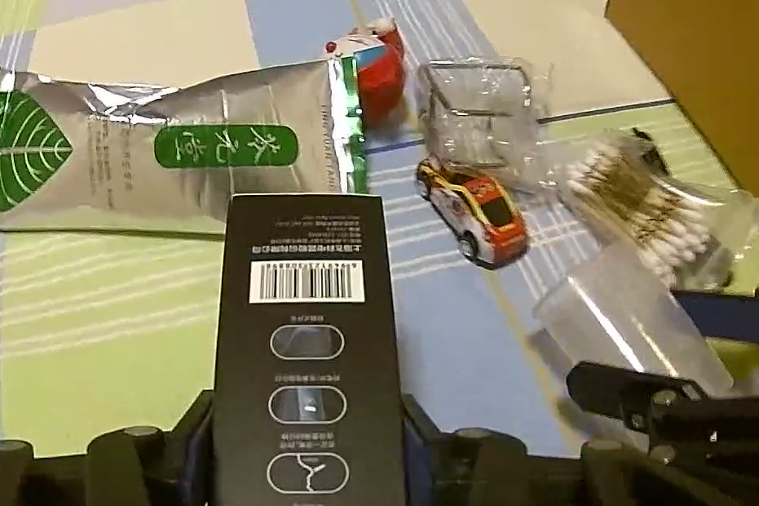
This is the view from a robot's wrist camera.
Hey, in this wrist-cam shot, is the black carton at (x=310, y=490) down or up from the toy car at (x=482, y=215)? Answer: down
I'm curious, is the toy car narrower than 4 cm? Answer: yes
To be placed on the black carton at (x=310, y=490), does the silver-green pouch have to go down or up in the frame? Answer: down
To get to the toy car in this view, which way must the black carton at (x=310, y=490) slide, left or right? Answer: right
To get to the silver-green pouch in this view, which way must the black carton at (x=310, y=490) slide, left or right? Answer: left
